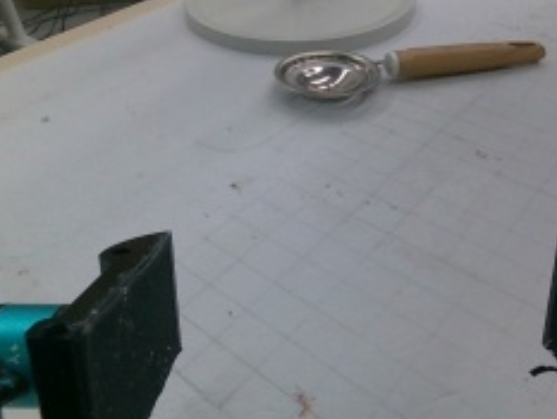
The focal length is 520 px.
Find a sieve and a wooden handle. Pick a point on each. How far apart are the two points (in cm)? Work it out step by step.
Sieve: at (326, 75), depth: about 35.6 cm
Wooden handle: at (464, 58), depth: about 36.3 cm
Difference across the image: about 9.9 cm
Depth difference = 36.3 - 35.6 = 0.7 cm
Straight-line distance = sqrt(difference across the image^2 + depth difference^2) = sqrt(9.9^2 + 0.7^2) = 9.9 cm
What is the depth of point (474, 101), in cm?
34.8
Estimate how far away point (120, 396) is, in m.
0.08
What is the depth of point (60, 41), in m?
0.43
